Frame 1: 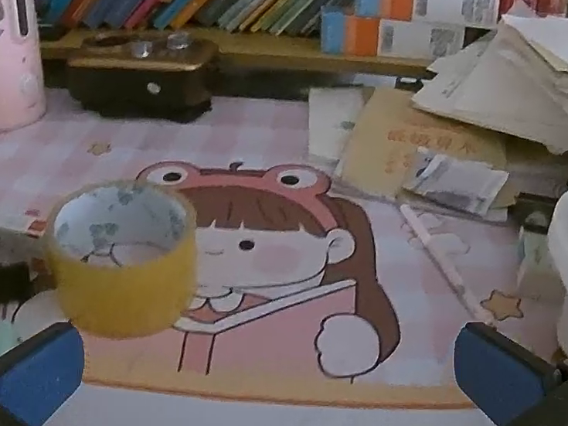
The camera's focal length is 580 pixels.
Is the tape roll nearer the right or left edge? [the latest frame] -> left
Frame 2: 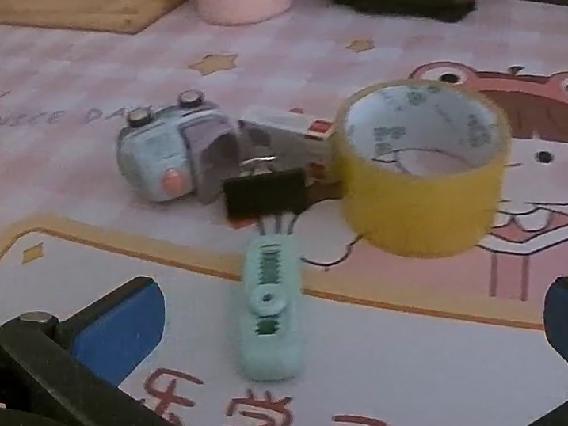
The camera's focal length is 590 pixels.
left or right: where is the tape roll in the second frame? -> right
